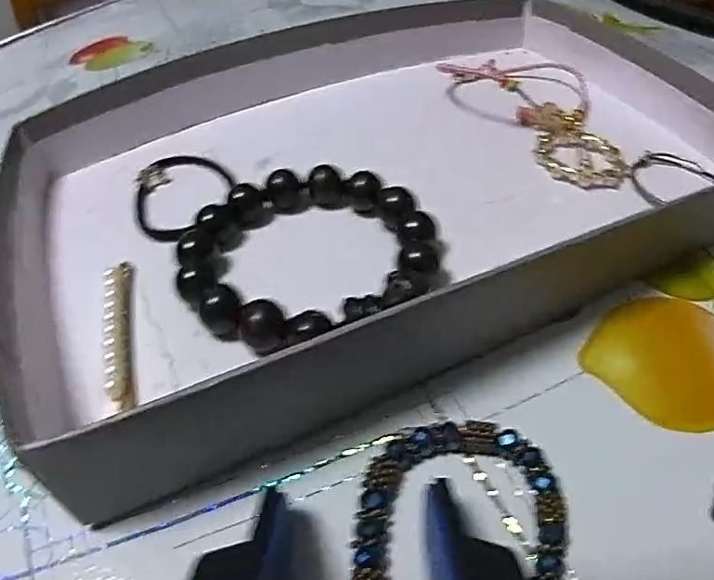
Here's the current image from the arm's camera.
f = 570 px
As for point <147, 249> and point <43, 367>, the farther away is point <147, 249>.
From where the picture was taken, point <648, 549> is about 113 mm away.
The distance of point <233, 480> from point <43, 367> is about 68 mm.
